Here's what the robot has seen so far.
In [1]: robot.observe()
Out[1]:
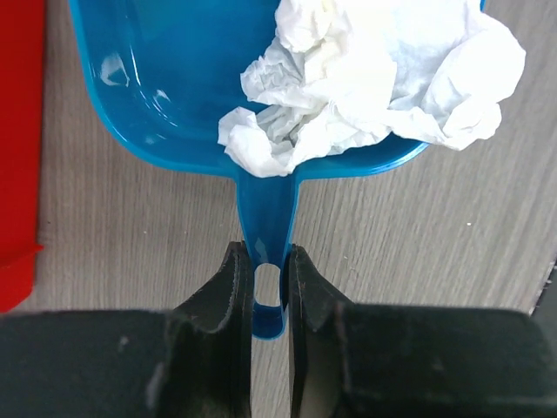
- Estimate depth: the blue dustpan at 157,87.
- 0.124 m
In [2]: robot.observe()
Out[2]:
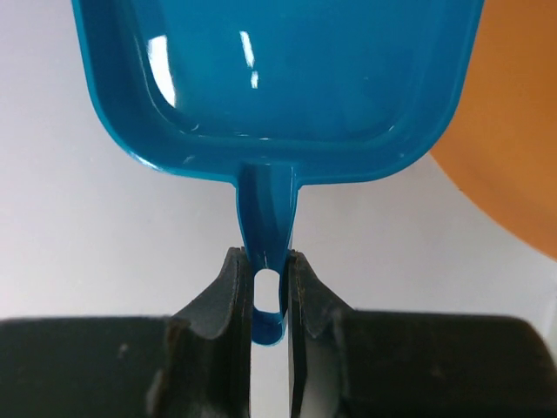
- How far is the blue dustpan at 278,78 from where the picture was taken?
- 0.118 m
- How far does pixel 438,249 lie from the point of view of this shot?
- 0.287 m
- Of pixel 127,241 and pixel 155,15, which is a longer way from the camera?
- pixel 127,241
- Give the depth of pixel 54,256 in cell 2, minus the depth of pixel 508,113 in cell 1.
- 0.054 m
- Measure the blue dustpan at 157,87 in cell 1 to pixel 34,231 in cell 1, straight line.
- 0.151 m
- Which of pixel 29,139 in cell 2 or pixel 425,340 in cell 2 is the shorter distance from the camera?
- pixel 425,340 in cell 2
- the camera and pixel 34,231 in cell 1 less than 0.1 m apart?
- no
